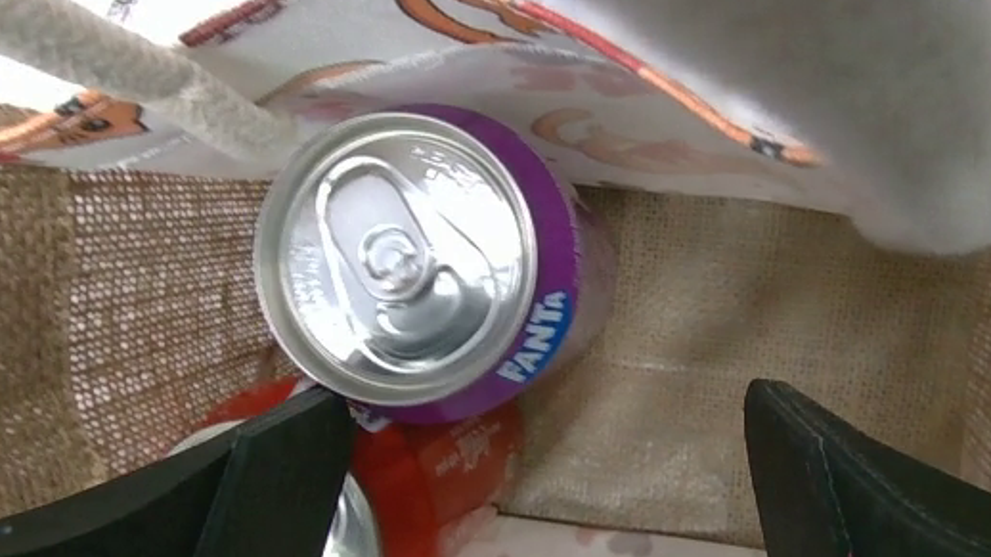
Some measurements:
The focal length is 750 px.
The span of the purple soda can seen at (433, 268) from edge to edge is 6.3 centimetres.
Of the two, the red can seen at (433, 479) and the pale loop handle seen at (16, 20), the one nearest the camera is the pale loop handle.
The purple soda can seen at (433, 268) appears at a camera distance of 14.1 centimetres.
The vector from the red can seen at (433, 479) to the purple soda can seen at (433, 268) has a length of 5.5 centimetres.
